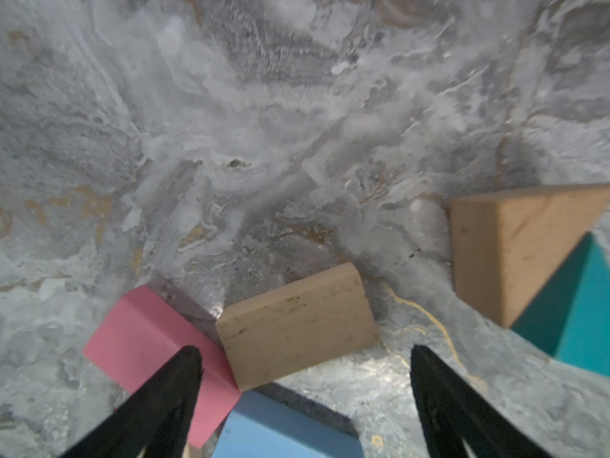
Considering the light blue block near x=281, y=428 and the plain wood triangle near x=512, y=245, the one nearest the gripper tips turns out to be the light blue block.
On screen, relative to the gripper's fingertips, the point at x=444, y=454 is lower.
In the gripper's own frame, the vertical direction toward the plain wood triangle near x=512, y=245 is up.
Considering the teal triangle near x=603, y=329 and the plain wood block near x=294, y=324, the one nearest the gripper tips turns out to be the plain wood block.
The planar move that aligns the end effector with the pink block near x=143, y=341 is 6 cm left and 0 cm up.
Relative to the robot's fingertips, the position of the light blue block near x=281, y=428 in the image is lower.
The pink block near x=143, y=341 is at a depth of 10 cm.
